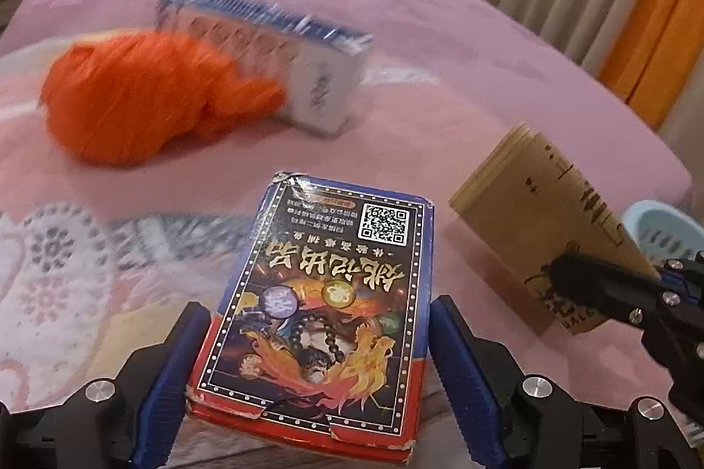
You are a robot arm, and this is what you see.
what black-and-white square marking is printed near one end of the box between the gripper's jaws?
a qr code
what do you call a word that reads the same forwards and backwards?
a palindrome
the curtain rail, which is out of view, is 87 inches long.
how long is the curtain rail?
87 inches
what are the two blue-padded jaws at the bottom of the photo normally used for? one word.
gripping
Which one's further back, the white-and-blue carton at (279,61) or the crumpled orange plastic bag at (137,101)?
The white-and-blue carton
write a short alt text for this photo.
a gripper reaches around a printed card box on a pink surface with other small items nearby.
